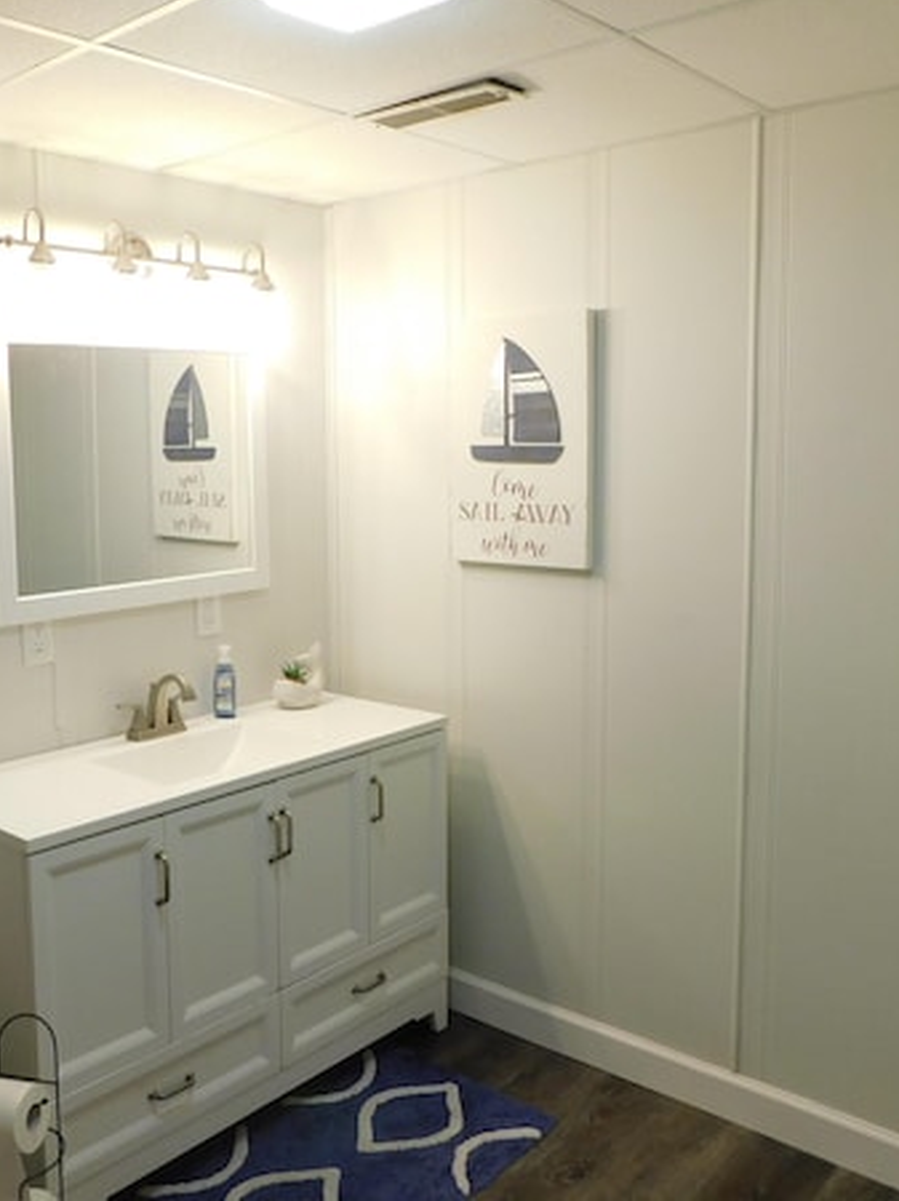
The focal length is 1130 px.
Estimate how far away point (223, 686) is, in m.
3.148
